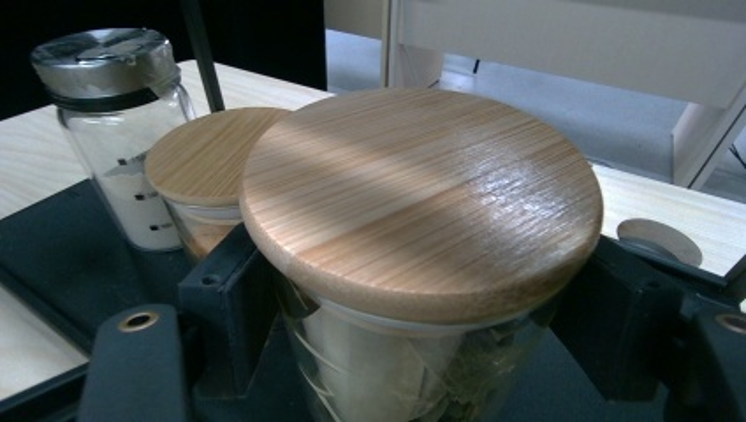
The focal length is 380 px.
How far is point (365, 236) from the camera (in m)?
0.056
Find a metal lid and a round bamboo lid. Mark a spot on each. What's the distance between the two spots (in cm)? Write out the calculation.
Metal lid: at (108, 65), depth ~ 15.5 cm
Round bamboo lid: at (423, 208), depth ~ 6.1 cm
Difference in the image plane ~ 13.0 cm
Depth difference = 15.5 - 6.1 = 9.4 cm
Straight-line distance = sqrt(difference in the image plane**2 + depth difference**2) = sqrt(13.0**2 + 9.4**2) = 16.0 cm
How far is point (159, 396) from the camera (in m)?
0.048
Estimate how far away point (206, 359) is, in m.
0.069
